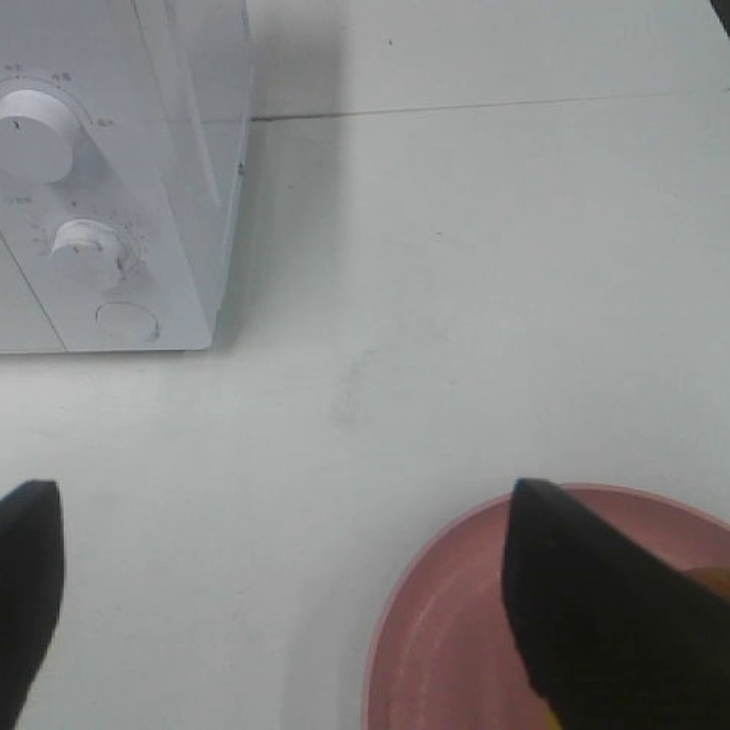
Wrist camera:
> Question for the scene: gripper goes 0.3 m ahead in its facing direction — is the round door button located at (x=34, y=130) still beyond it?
Nope
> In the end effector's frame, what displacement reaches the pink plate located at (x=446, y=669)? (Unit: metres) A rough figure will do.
0.08 to the right / 0.19 down / 0.17 forward
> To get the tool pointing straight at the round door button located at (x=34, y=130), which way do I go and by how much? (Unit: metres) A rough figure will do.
0.10 to the left / 0.04 up
